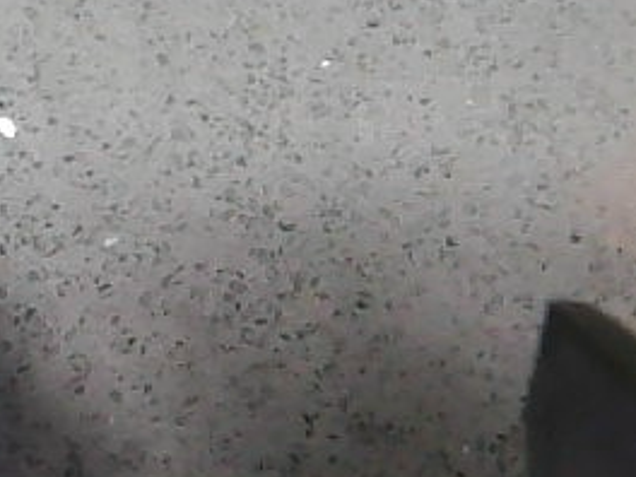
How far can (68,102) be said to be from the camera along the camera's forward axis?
0.293 meters

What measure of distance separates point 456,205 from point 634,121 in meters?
0.052

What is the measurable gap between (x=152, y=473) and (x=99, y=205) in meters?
0.063

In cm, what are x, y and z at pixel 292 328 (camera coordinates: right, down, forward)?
(-0.6, 2.1, 28.8)

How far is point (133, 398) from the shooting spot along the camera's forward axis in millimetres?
278

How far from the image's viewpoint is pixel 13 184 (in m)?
0.286

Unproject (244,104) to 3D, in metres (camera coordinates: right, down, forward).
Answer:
(-0.018, -0.034, 0.300)

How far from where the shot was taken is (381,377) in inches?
11.37

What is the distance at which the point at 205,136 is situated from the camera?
297 mm

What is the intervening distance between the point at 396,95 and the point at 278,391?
3.19 inches

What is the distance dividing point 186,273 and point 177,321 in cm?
1.2

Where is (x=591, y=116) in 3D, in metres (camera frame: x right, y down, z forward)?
(0.069, -0.031, 0.314)

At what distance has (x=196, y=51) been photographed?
0.991 ft

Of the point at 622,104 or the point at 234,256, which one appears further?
the point at 622,104

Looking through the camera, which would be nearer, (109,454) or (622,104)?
(109,454)

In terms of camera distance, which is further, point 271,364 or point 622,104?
point 622,104

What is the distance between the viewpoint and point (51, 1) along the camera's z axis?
299mm

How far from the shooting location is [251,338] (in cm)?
28.6

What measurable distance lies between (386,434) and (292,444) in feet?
0.071

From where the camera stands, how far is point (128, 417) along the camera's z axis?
277 mm

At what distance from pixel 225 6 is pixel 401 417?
111 millimetres
